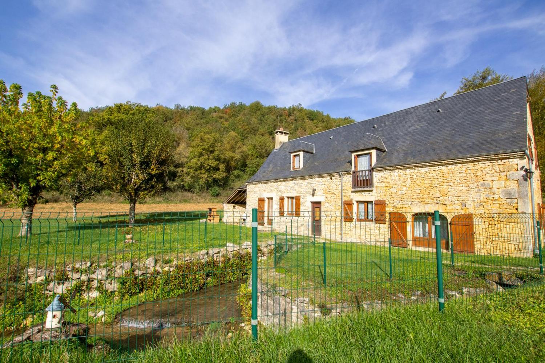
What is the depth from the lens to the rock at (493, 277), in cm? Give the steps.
Edge pixels: (485, 276), (500, 278)
Actual size across the view ≈ 34.9 cm
Size in pixels = √((500 − 485)² + (278 − 276)²) = 15 px
Focal length ≈ 270 px
Distance from the camera = focal length × actual size ÷ size in pixels = 270 × 34.9 ÷ 15 = 628.2 cm
